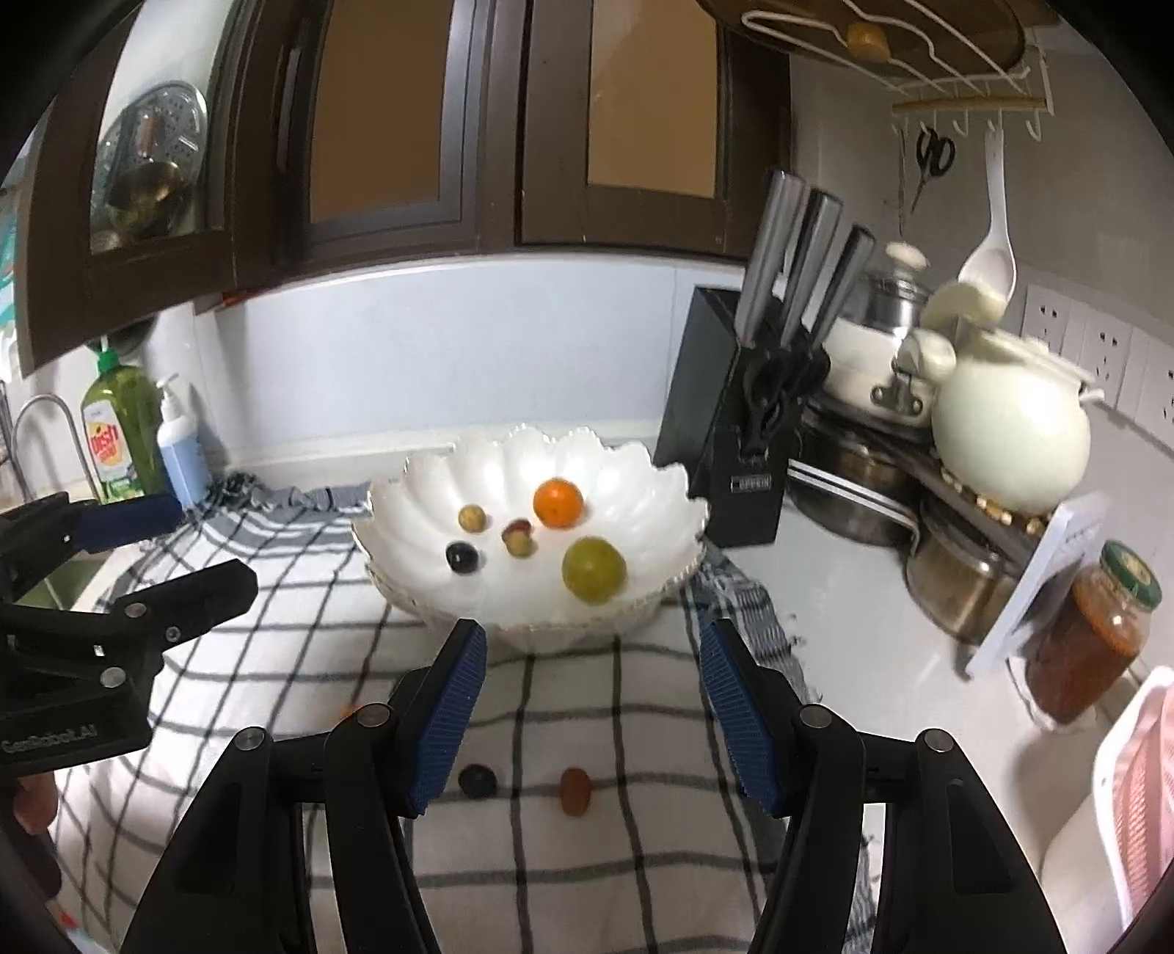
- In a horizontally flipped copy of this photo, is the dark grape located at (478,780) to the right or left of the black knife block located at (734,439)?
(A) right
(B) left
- A
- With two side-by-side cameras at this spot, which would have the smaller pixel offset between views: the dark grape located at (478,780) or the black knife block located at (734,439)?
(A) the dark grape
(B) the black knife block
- B
